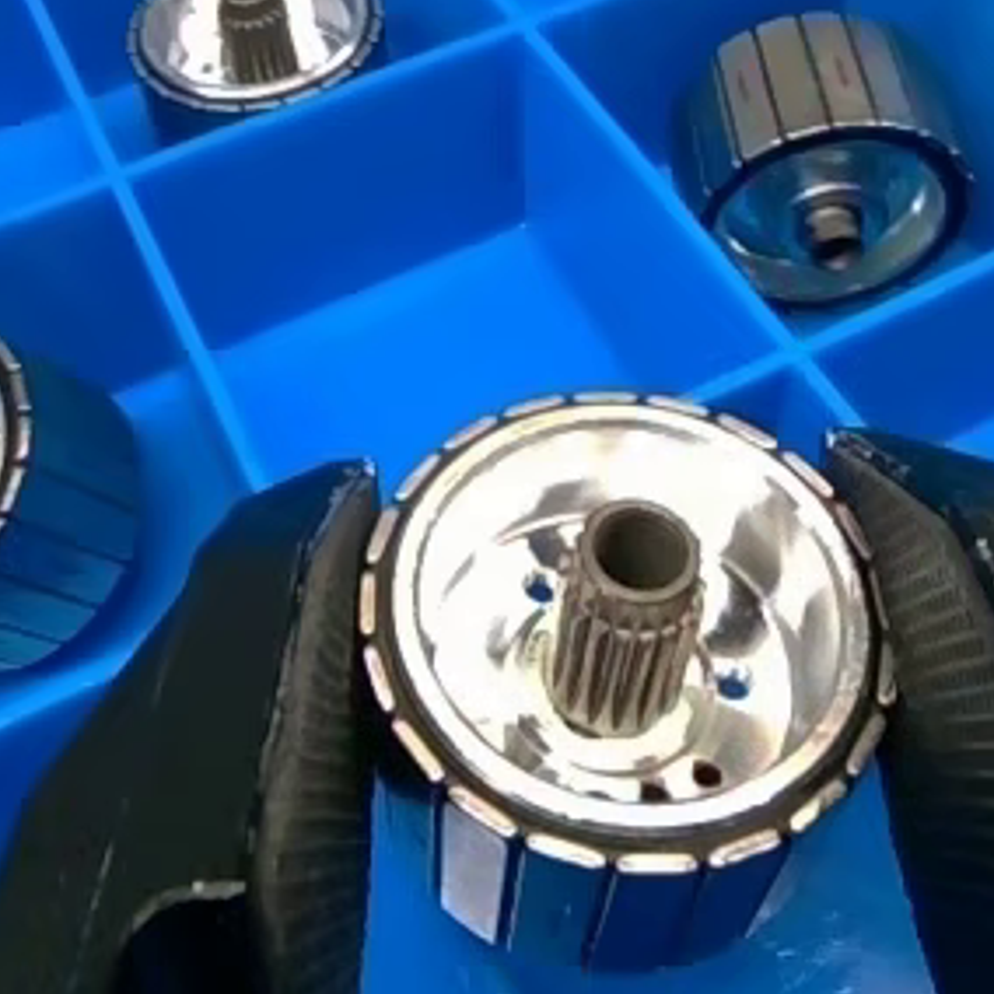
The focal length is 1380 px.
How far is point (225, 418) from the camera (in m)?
0.144
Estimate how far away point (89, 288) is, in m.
0.168
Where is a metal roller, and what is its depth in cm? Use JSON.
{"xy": [617, 673], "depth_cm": 8.9}
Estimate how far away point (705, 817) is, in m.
0.085
